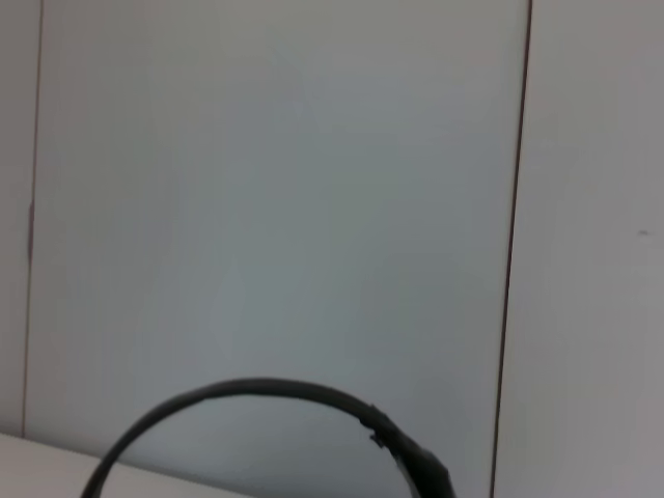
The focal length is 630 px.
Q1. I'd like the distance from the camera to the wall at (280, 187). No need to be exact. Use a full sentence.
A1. Along the camera's viewing axis, the wall at (280, 187) is 0.46 m out.

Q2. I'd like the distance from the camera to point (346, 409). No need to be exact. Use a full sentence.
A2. Along the camera's viewing axis, point (346, 409) is 0.45 m out.

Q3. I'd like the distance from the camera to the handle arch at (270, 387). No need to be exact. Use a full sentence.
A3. Along the camera's viewing axis, the handle arch at (270, 387) is 0.47 m out.

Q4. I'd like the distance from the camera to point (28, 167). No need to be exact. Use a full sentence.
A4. Along the camera's viewing axis, point (28, 167) is 0.54 m out.

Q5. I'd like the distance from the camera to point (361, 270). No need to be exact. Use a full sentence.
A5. Along the camera's viewing axis, point (361, 270) is 0.44 m out.

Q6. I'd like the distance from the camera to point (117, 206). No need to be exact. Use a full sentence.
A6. Along the camera's viewing axis, point (117, 206) is 0.51 m out.

